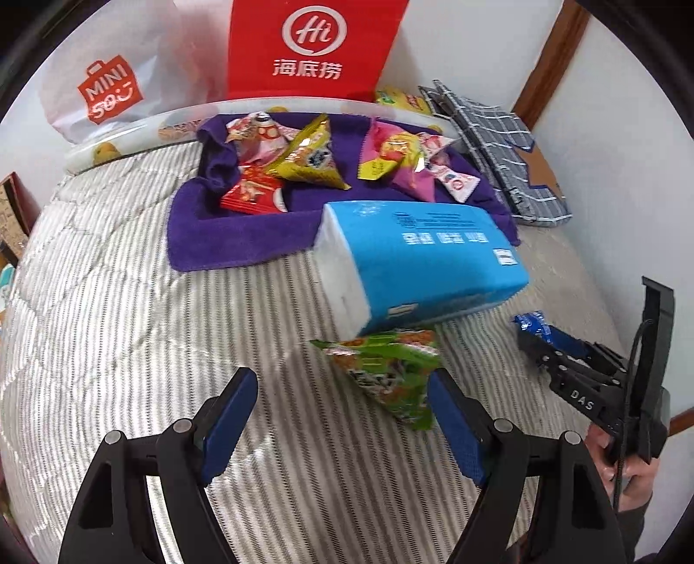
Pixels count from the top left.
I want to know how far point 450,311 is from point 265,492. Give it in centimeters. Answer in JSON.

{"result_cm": 16.8}

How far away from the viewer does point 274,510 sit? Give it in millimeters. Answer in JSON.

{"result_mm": 117}

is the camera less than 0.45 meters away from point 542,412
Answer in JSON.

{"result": true}

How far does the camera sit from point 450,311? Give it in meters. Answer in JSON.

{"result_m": 0.175}

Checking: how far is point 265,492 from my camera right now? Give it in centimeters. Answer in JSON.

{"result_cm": 12.2}

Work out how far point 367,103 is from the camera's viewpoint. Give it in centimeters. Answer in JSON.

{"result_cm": 30.4}

